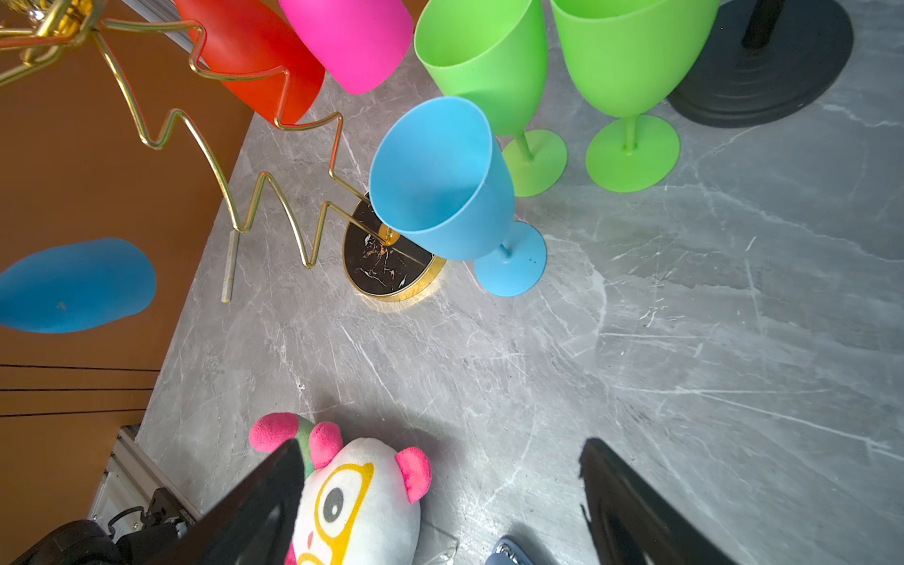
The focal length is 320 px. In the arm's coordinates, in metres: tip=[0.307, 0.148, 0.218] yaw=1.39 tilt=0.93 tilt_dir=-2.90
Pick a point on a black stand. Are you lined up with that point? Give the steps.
Black stand: pixel (773, 57)
Going straight down, the gripper lands at: (557, 416)
Gap right in the image ≈ 0.195 m
Gap up in the image ≈ 0.240 m
Image right, in the arm's axes = (cos(yaw), sin(yaw)) = (cos(1.39), sin(1.39)) = (0.180, 0.984)
Image up, in the arm's axes = (-sin(yaw), cos(yaw)) = (-0.984, 0.180)
Move = gap right × image right + gap up × image up = 0.195 × (0.180, 0.984) + 0.240 × (-0.984, 0.180) = (-0.201, 0.235) m
Target = tip + move = (0.307, 0.148) + (-0.201, 0.235) = (0.106, 0.383) m
Length of the move = √((-0.201)² + 0.235²) = 0.309 m
Lined up (within 0.02 m)? 0.309 ≥ 0.02, so no
